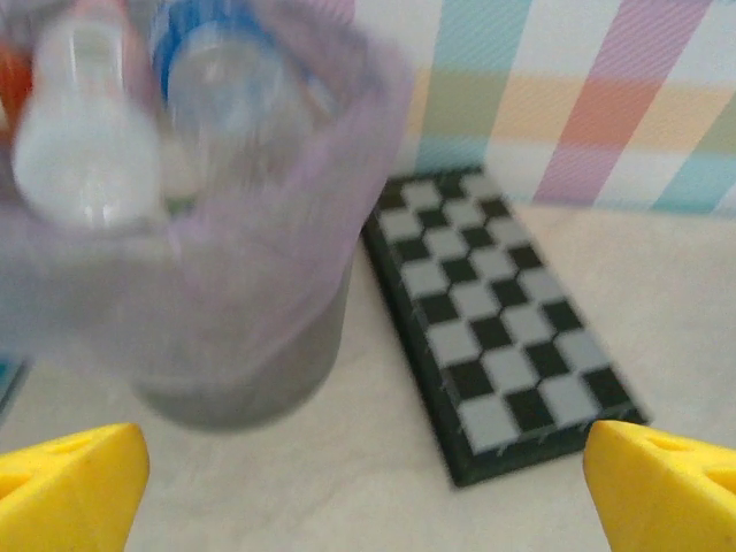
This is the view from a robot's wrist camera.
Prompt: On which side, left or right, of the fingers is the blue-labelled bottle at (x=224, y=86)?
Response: left

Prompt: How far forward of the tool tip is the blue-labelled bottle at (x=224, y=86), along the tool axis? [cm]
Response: 17.5

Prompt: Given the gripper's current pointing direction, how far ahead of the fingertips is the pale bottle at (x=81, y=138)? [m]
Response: 0.115

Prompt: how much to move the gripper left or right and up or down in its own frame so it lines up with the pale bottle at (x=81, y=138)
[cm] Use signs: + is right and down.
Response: [-11.1, -4.4]

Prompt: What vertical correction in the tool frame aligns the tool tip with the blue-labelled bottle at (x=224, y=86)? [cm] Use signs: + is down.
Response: -6.0

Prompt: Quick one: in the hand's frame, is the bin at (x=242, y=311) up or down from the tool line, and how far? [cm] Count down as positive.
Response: 3.1

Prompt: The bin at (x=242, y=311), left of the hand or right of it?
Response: left

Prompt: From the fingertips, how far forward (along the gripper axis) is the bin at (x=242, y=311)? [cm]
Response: 10.9

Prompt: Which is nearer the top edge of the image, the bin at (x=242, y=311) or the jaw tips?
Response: the bin at (x=242, y=311)

